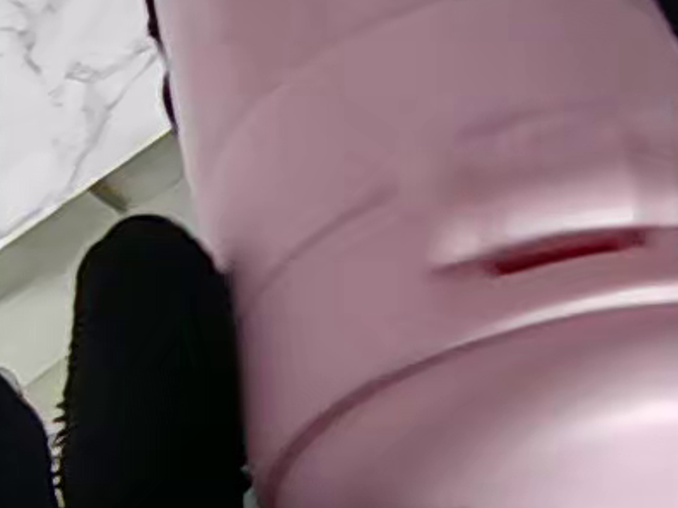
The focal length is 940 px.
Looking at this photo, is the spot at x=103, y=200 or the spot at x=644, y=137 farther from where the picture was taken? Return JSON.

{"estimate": "spot at x=103, y=200"}

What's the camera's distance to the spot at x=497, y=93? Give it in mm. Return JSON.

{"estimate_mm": 101}

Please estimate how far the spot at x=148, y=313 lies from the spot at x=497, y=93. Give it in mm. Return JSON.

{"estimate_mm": 43}

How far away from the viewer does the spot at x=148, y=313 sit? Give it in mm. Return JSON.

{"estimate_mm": 97}

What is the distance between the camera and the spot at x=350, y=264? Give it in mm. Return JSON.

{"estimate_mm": 97}

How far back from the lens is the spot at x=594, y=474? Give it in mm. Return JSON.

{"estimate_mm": 92}

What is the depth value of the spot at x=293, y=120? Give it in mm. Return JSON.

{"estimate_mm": 110}

